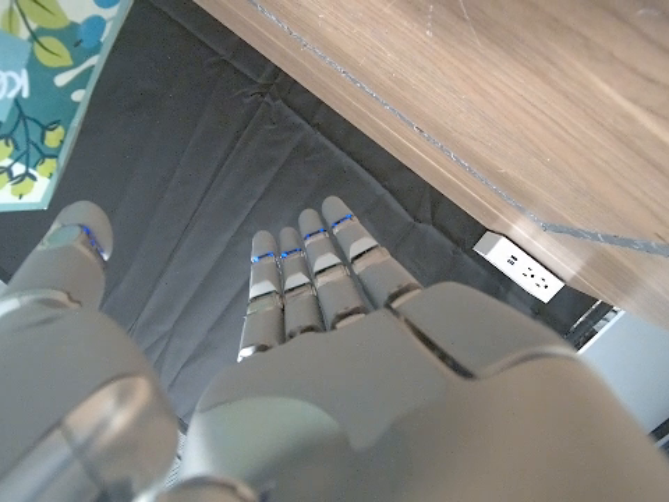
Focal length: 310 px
Roughly how much farther back than the spot at pixel (615, 101) is the spot at pixel (365, 168)?
20 inches
Roughly how much farther back than the spot at pixel (319, 39) is the spot at pixel (409, 212)?
13 inches
Roughly how much farther back than the spot at pixel (615, 134) is the spot at pixel (120, 275)?
21 inches
